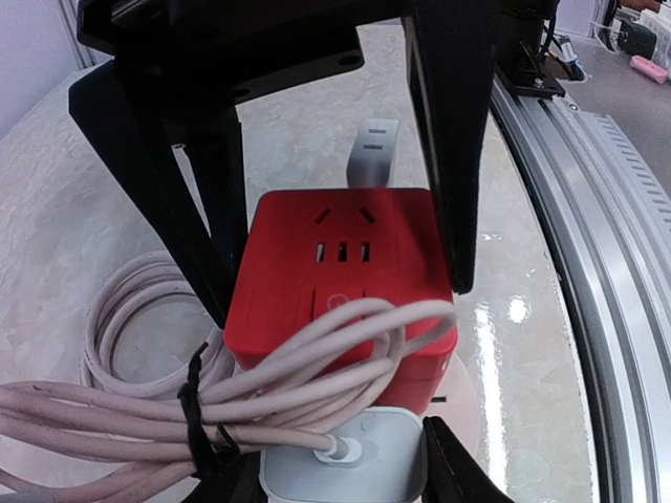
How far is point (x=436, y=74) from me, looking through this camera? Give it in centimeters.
6.6 centimeters from the camera.

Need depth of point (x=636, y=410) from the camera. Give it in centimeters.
It's roughly 13.5 centimeters from the lens.

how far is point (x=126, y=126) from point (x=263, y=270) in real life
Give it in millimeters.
Roughly 53 millimeters.

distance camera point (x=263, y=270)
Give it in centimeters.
10.1 centimeters, roughly.

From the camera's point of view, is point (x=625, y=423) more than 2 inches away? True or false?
True

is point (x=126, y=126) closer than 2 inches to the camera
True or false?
False

